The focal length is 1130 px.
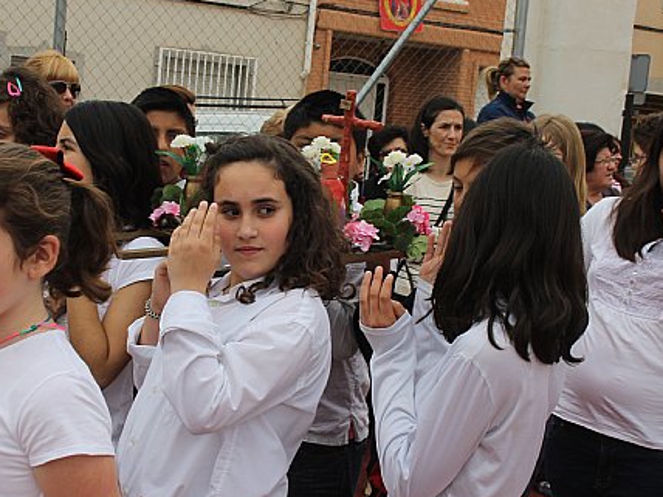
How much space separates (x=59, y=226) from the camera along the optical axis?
210 centimetres

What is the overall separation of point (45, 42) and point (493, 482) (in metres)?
9.77

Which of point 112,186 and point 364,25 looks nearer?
point 112,186

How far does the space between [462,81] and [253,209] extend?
12966 mm

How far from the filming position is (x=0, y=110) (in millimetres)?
3860

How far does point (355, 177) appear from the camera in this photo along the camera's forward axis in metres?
4.14

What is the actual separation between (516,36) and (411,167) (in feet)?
14.8

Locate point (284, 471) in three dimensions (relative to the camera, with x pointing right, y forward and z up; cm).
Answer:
(-11, 254, -50)

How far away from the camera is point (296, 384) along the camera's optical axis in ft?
8.27

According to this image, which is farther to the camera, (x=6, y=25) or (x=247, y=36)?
(x=247, y=36)

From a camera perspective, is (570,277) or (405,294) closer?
(570,277)

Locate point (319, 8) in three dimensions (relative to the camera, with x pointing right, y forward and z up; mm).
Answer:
(-143, 13760, 2928)

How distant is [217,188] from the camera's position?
8.85 feet

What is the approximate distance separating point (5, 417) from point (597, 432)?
197 cm

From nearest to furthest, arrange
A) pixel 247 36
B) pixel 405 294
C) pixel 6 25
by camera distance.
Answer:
pixel 405 294 < pixel 6 25 < pixel 247 36

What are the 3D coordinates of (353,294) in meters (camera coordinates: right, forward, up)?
(0.06, 3.12, -0.13)

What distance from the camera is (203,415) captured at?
2292 millimetres

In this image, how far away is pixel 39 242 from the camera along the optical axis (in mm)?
2035

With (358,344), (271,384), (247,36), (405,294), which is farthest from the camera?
(247,36)

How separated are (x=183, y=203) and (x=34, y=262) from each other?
3.23ft

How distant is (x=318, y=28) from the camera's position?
45.3 feet

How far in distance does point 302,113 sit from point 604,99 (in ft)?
40.2

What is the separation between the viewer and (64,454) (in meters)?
1.80
